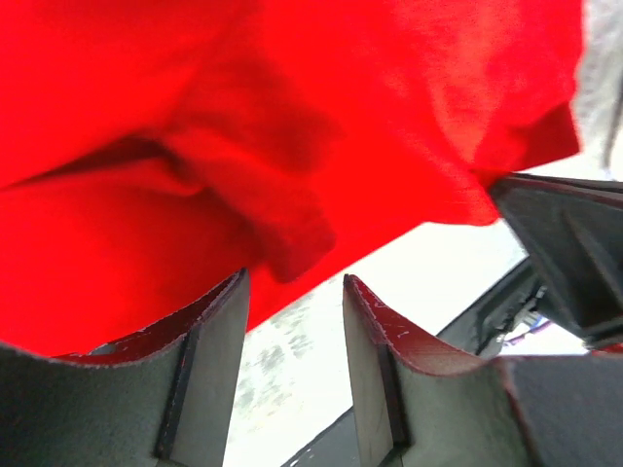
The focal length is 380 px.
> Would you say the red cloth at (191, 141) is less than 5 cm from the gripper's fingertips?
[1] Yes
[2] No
[2] No
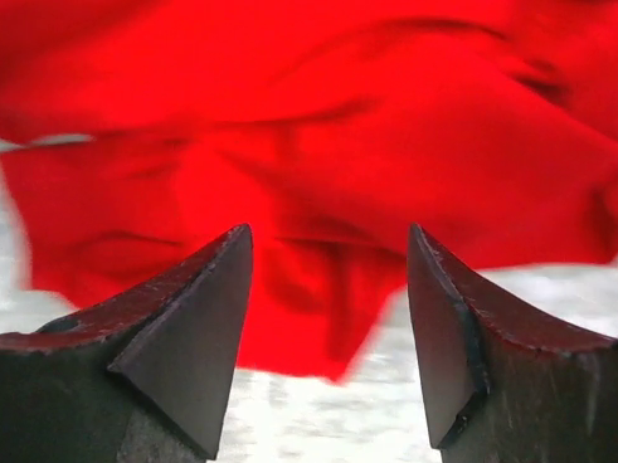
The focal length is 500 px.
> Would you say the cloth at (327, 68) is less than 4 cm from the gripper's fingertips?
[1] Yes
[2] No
[2] No
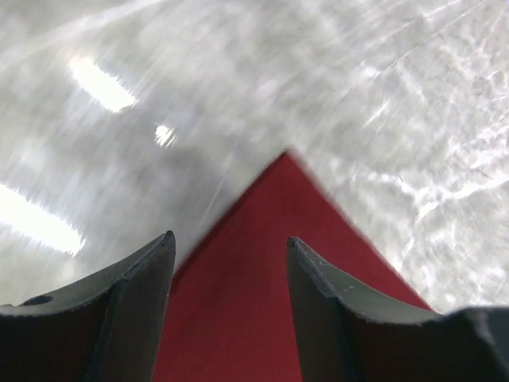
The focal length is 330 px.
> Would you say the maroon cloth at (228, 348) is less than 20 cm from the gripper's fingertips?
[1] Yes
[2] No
[1] Yes
